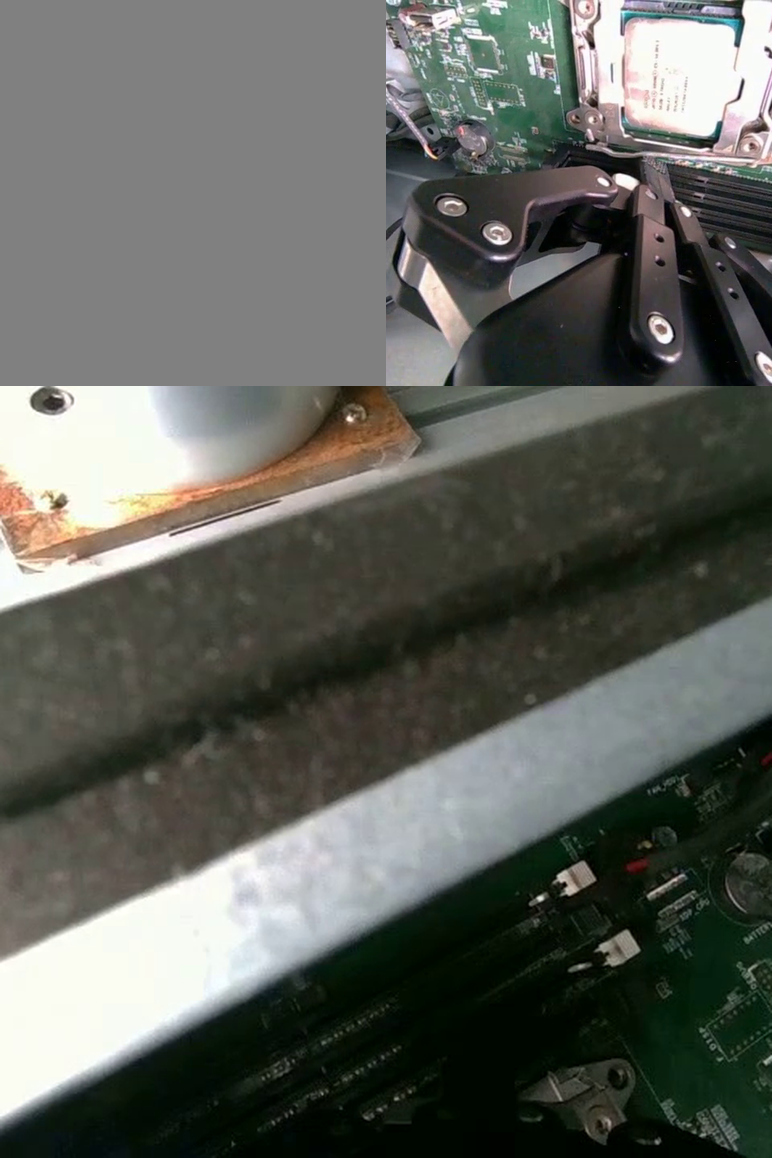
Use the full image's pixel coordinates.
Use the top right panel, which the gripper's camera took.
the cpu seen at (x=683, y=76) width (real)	4.3cm
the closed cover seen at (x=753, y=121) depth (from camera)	12.4cm
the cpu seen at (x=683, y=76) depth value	11.9cm
